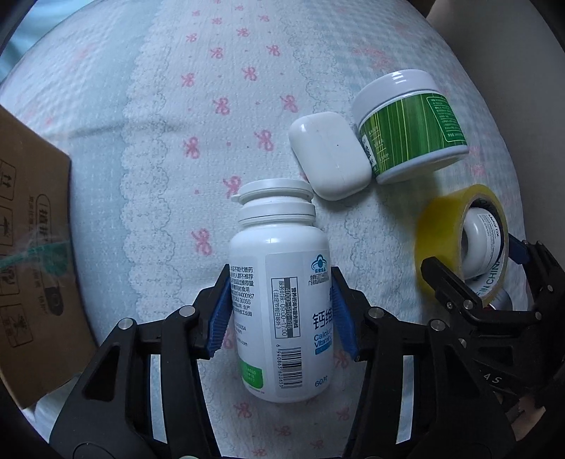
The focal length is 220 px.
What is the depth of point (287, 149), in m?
0.13
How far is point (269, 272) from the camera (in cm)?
8.1
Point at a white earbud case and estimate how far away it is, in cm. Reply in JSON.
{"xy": [328, 155], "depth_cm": 12.0}
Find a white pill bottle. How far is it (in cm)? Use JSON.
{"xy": [283, 282], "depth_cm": 8.0}
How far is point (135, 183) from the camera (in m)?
0.12
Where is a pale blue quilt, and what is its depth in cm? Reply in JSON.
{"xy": [211, 106], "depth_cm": 12.7}
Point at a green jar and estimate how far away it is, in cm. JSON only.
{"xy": [409, 127], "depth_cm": 8.8}
